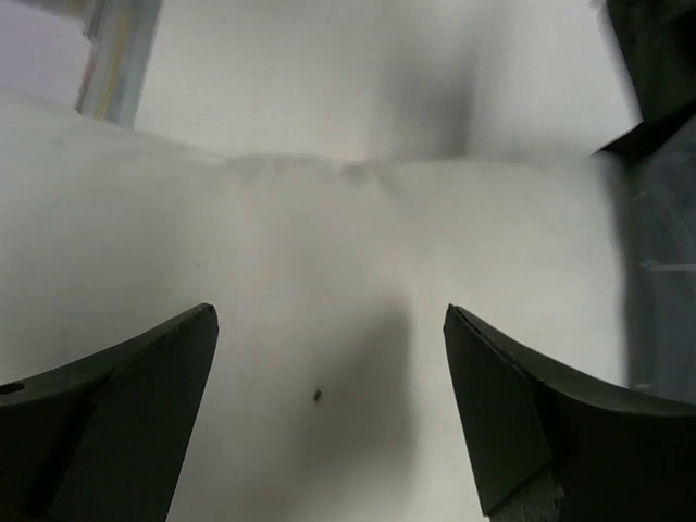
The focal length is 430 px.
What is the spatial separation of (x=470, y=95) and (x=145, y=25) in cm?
27.2

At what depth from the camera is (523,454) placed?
0.085 meters

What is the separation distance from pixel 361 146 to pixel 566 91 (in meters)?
0.206

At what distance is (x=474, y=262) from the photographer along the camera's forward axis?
0.667ft

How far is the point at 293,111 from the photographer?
0.343 meters

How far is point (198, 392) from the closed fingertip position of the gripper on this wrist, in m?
0.050

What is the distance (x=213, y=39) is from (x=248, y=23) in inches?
1.24

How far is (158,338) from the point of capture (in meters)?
0.107

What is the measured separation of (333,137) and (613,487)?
0.325m

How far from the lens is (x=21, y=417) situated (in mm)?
60

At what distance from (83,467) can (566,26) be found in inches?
19.01

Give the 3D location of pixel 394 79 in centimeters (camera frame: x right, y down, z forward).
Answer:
(3.7, -16.0, 36.4)

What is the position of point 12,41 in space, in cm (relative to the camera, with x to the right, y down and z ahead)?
(-24.0, -15.8, 29.7)

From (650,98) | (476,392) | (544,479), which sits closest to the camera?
(544,479)

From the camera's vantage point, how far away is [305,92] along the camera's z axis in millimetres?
346

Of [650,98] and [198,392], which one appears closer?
[198,392]

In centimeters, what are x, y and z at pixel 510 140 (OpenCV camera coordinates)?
(14.5, -11.4, 38.5)

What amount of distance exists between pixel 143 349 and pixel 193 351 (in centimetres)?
2.8

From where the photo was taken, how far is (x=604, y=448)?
0.193ft

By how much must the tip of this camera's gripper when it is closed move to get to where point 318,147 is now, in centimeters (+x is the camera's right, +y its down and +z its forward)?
(-2.0, -11.3, 19.7)

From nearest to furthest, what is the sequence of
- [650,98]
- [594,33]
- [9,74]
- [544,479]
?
[544,479]
[650,98]
[9,74]
[594,33]

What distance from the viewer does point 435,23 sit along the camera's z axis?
0.375 m

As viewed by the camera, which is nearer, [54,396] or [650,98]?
[54,396]

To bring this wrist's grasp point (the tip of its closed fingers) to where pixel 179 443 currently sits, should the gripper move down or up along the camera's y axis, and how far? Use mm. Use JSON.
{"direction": "down", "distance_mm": 33}

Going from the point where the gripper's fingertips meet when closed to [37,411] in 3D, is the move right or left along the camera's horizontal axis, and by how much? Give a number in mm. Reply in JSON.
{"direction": "left", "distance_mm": 41}

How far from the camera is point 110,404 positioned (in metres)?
0.083

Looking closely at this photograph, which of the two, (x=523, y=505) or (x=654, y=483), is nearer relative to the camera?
(x=654, y=483)
